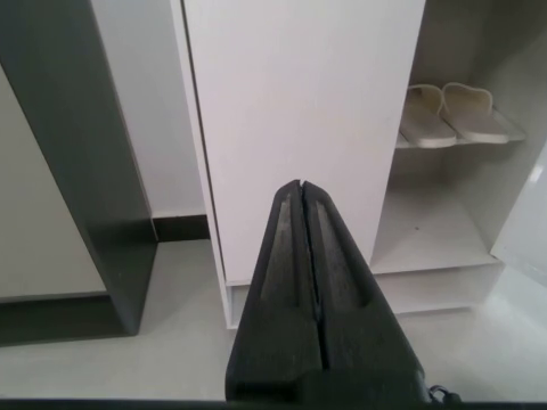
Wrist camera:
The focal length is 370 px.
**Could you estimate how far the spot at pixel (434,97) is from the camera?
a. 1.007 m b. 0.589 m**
b

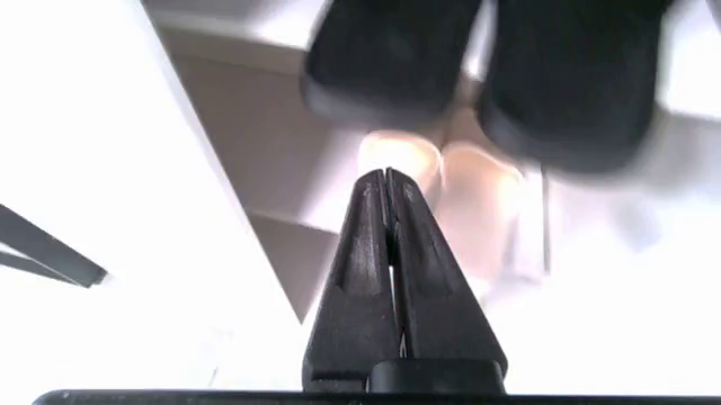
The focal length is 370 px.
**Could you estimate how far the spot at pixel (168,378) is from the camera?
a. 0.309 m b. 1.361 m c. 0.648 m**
c

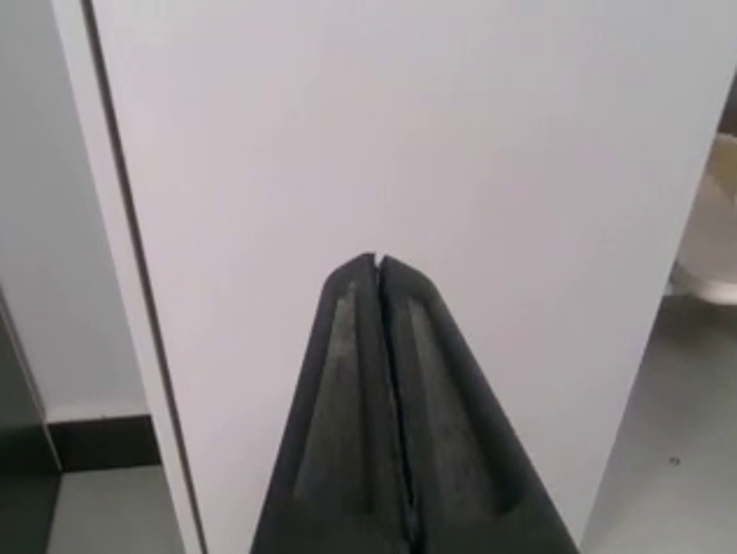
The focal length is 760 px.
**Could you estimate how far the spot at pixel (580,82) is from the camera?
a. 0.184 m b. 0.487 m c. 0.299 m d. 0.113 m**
c

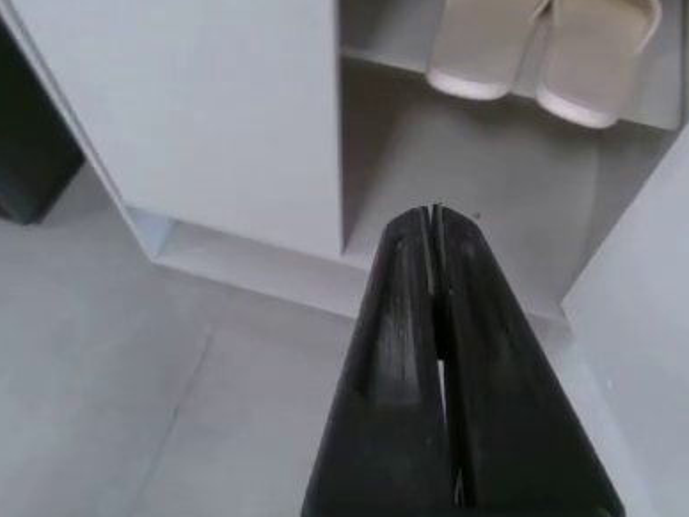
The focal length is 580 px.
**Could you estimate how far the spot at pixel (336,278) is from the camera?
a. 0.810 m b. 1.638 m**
a

